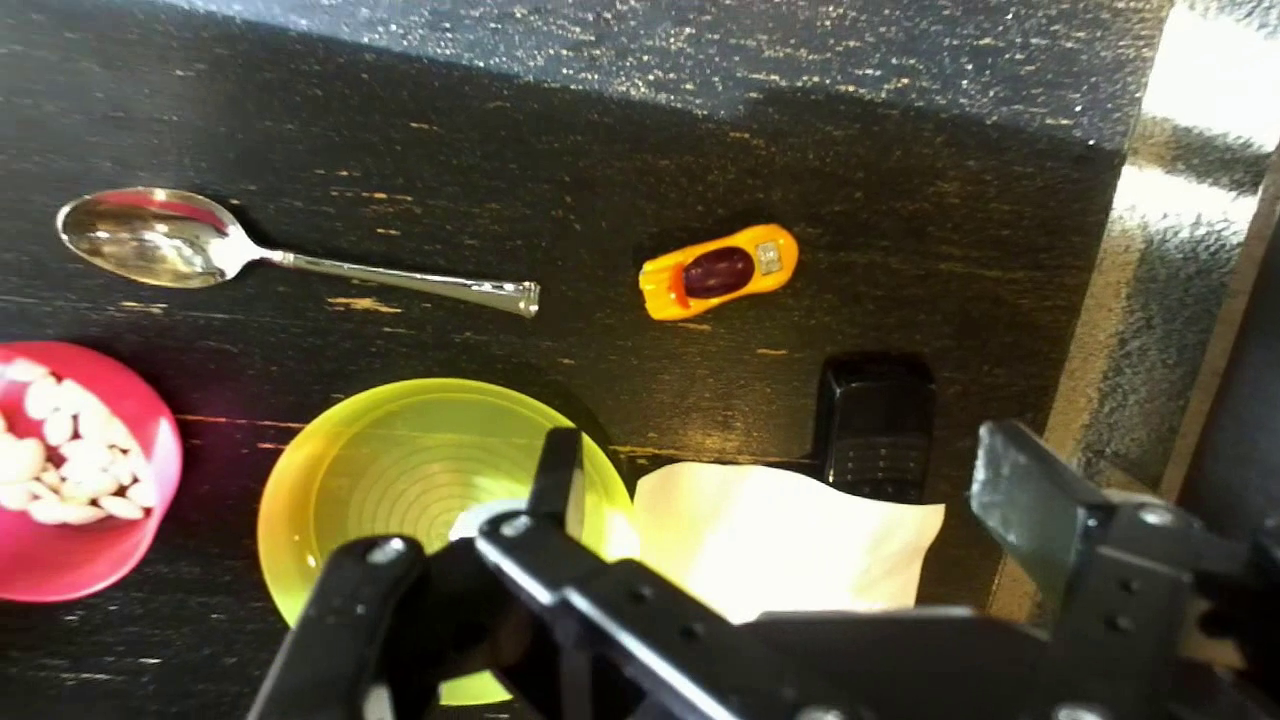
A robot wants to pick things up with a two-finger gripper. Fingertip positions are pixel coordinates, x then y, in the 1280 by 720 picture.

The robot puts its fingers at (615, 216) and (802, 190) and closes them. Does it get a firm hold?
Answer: No

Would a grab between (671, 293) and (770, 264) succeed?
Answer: No

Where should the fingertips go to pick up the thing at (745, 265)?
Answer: [[703, 213], [731, 315]]

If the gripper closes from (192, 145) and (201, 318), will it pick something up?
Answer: Yes

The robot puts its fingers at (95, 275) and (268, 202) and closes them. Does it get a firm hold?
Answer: Yes

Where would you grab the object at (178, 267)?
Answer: [[196, 164], [199, 302]]

